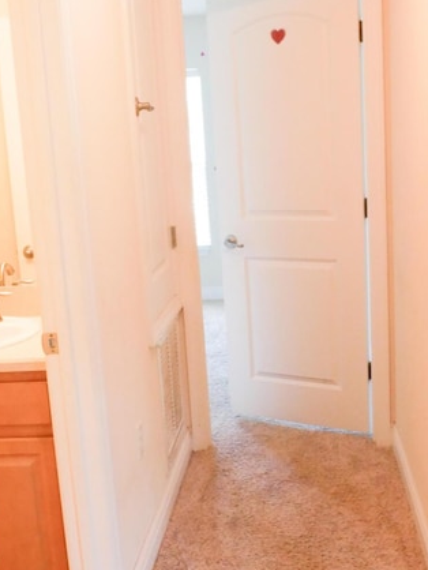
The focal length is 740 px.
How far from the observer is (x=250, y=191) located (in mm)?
3548

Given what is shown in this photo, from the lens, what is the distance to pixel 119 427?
7.10ft

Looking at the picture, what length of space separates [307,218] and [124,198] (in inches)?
49.9

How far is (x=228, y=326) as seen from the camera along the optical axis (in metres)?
3.75

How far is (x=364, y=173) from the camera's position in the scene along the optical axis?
3.22m

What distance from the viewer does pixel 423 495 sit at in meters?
2.51

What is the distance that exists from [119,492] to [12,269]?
32.9 inches

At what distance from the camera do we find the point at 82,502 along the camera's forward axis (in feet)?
6.38

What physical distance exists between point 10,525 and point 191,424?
1.42 m

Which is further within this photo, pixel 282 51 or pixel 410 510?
pixel 282 51

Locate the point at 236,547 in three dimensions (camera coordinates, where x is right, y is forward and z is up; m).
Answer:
(0.08, 2.56, -0.93)

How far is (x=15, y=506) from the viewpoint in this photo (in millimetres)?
2056

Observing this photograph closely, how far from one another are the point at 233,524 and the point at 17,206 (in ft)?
4.54

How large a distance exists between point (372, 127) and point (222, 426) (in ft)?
5.36

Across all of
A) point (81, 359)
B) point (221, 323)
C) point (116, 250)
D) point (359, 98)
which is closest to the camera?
point (81, 359)

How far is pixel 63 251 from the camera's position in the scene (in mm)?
1830

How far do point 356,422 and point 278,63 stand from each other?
1.70m

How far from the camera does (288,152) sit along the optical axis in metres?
3.40

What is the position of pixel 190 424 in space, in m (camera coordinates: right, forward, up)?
(-0.11, 3.40, -0.65)

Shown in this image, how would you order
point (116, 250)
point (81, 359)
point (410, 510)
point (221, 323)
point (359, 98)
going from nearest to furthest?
point (81, 359) → point (116, 250) → point (410, 510) → point (359, 98) → point (221, 323)

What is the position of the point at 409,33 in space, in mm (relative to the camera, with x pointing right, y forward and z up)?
(666, 2512, 853)

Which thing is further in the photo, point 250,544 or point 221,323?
point 221,323
